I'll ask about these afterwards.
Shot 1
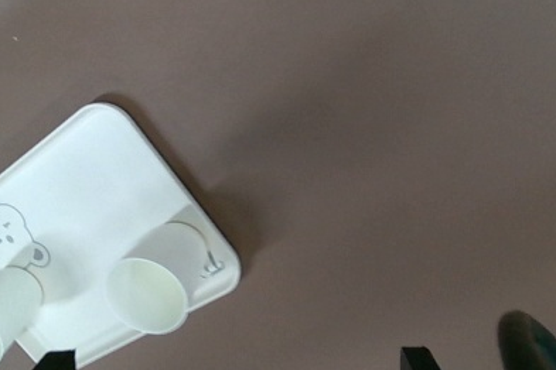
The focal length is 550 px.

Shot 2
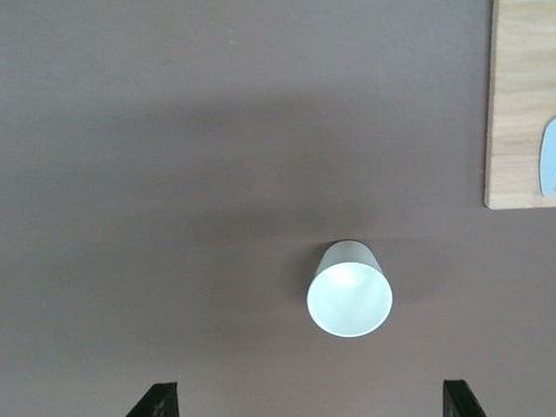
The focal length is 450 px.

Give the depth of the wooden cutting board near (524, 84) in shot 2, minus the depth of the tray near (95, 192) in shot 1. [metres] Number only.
-0.117
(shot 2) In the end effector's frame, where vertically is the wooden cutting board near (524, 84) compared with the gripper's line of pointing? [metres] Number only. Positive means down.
-0.159
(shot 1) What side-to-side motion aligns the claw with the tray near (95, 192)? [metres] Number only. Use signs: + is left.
0.159
